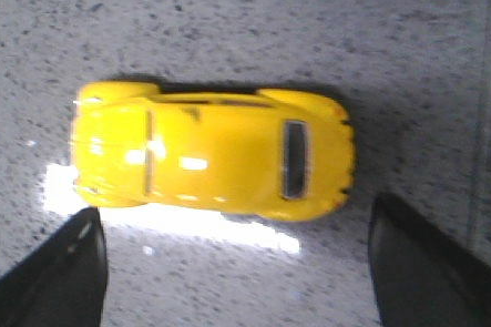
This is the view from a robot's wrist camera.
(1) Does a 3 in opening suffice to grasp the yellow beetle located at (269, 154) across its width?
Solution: yes
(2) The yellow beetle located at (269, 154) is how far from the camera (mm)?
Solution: 180 mm
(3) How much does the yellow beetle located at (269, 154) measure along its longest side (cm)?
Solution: 10.3 cm
